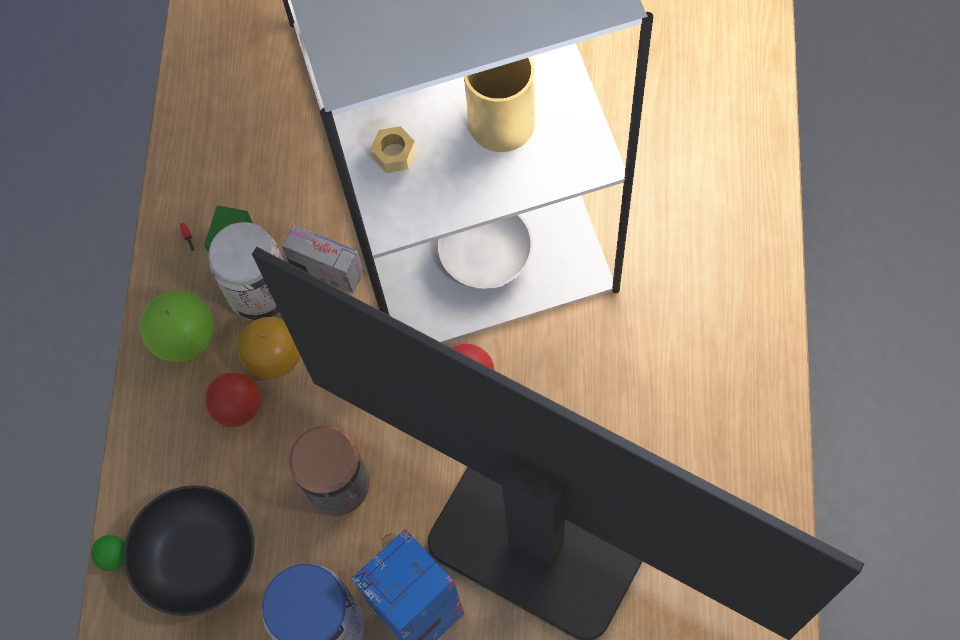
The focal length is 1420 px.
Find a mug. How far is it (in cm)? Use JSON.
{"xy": [503, 115], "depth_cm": 135.0}
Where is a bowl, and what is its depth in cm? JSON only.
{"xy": [189, 550], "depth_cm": 157.9}
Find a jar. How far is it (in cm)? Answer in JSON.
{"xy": [243, 269], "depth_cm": 157.2}
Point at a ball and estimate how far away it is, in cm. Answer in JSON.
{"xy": [108, 553], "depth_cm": 154.6}
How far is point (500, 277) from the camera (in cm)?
166.8
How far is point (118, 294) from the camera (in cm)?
259.0
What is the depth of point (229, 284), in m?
1.58
